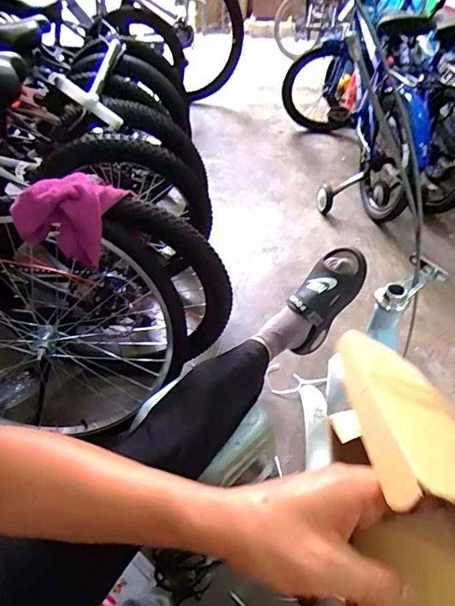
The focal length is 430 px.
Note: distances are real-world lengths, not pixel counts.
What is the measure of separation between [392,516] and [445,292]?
1.436m

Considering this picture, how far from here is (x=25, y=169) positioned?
3.612 ft

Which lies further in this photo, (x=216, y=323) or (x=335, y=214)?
(x=335, y=214)

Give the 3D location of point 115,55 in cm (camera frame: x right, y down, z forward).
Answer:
(-37.3, -80.9, 152.3)

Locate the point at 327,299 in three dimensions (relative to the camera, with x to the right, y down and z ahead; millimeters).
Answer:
(213, -3, 920)

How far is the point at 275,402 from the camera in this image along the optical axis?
115.6cm

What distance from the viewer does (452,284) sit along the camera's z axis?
154.3 centimetres

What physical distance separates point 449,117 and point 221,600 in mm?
1812

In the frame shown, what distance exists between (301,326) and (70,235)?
0.504 meters

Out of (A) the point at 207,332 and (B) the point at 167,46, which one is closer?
(A) the point at 207,332

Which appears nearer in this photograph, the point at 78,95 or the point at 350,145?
the point at 78,95

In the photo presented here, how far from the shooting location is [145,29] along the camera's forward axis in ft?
8.057

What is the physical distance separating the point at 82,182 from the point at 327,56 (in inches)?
74.94

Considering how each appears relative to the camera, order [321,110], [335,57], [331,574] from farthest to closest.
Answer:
[321,110], [335,57], [331,574]

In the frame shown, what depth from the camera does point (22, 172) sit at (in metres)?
1.111

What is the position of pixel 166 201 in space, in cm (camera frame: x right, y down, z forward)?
(-22.8, -36.9, 165.3)

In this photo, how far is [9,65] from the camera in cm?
94.6

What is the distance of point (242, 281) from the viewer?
4.918 feet

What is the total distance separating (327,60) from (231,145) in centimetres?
59.9

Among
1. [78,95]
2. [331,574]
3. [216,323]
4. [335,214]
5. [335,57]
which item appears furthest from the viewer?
[335,57]

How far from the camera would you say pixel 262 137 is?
2.421 meters

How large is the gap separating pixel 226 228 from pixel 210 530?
1495 millimetres

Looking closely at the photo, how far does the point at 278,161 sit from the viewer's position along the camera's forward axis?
2222mm
